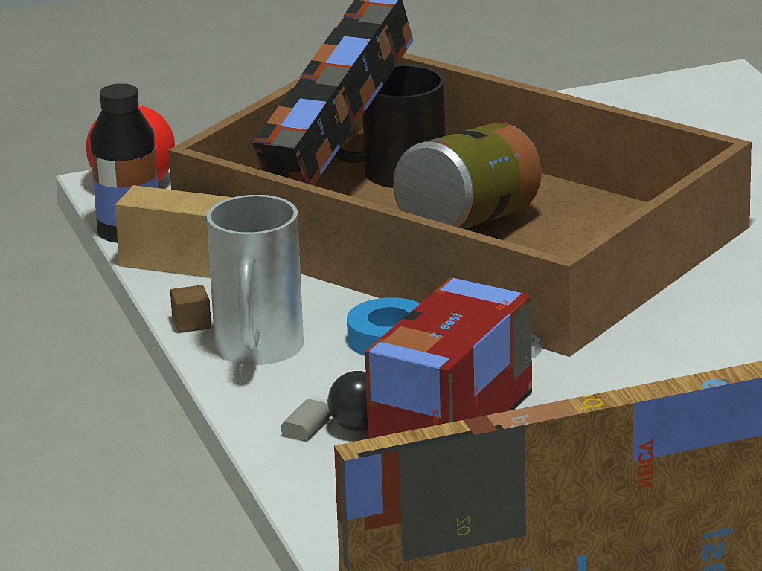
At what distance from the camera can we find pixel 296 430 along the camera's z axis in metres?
2.32

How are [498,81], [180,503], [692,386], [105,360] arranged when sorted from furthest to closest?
[105,360]
[180,503]
[498,81]
[692,386]

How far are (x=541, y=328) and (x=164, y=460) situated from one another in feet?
4.25

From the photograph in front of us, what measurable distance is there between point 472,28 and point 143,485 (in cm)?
134.8

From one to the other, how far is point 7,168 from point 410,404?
7.147 ft

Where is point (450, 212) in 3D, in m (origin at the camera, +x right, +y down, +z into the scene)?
(0.054, -0.057, 2.531)

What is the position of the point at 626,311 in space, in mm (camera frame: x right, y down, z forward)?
(186, 20, 2471)

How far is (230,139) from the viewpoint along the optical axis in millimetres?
2636

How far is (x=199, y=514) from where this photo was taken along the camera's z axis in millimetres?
3550

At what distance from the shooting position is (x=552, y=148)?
268.0 centimetres

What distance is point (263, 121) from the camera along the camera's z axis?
8.750 feet

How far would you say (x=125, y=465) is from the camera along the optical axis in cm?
365.2

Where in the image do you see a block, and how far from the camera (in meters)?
(190,308), 2.464 meters

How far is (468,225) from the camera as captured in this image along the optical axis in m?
2.55

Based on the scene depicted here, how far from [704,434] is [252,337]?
17.43 inches

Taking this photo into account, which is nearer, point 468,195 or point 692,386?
point 692,386

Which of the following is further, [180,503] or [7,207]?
[7,207]

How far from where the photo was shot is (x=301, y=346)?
2.44m
